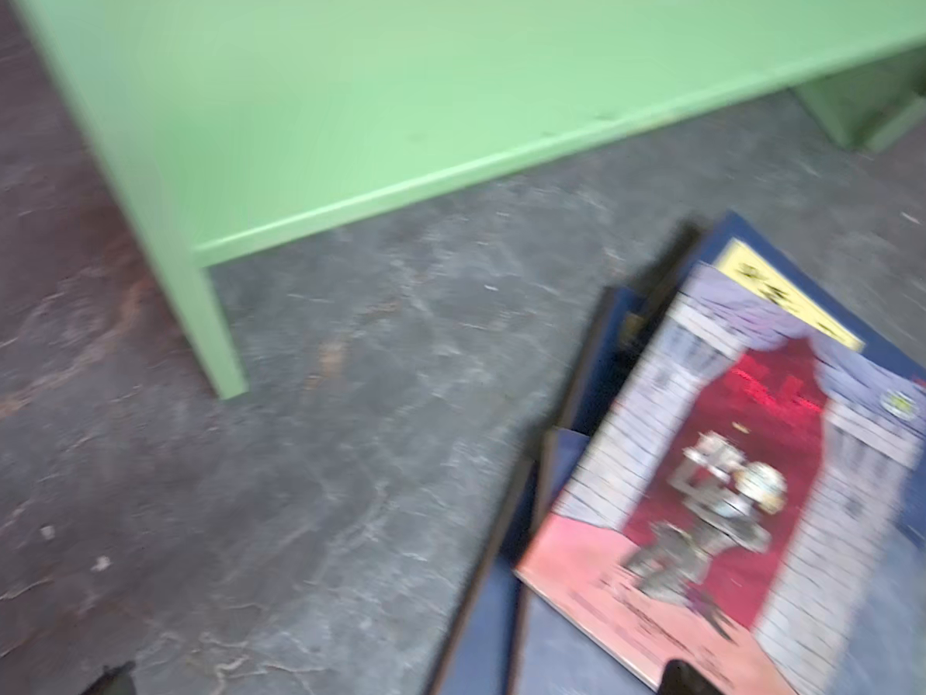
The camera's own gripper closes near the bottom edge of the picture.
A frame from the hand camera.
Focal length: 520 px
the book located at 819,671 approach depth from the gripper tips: 8.8 centimetres
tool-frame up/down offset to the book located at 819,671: Down: 11.4 centimetres
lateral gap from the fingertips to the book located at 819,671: Right: 18.2 centimetres
